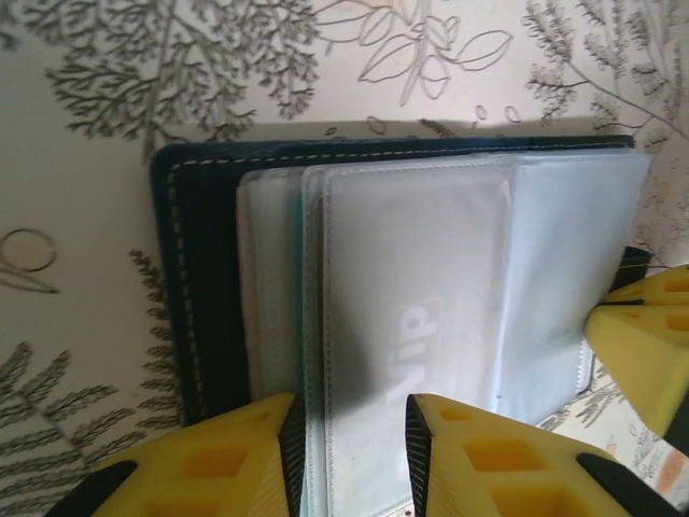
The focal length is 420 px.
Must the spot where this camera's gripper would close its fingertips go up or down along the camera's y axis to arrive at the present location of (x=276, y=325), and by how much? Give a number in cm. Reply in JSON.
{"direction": "up", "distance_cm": 2.0}

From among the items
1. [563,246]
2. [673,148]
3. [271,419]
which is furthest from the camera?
[673,148]

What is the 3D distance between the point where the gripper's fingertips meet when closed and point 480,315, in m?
0.044

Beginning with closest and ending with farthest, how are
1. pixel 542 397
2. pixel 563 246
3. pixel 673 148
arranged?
pixel 563 246, pixel 542 397, pixel 673 148

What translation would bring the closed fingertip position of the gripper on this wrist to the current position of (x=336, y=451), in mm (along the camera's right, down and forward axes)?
(-5, 12, 7)

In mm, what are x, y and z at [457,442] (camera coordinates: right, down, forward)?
(18, 30, 68)

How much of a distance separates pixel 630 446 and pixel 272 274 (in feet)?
0.800

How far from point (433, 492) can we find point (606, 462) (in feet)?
0.093

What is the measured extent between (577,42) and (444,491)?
132 millimetres

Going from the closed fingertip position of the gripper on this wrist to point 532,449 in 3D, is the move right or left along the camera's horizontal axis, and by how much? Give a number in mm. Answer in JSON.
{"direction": "right", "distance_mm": 28}

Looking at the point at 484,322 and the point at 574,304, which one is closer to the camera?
the point at 484,322

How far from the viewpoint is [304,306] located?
0.283 ft

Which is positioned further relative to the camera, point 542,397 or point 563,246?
point 542,397

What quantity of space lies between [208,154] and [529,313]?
0.103m

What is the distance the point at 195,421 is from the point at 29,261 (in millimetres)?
45

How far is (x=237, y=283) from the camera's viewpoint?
0.085m

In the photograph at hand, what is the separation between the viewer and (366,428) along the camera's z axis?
0.339 ft

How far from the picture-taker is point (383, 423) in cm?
10.6

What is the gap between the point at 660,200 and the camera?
18.0cm

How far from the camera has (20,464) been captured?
7.4 cm

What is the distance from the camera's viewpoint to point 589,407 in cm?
18.9

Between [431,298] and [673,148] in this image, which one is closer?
[431,298]

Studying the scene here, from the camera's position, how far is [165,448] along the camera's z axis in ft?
0.222

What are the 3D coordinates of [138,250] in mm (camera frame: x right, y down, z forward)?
(-38, -2, 76)

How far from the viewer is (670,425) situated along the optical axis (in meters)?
0.127

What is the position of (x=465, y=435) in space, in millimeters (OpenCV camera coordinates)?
(20, 29, 70)

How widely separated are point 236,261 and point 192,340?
1.8 centimetres
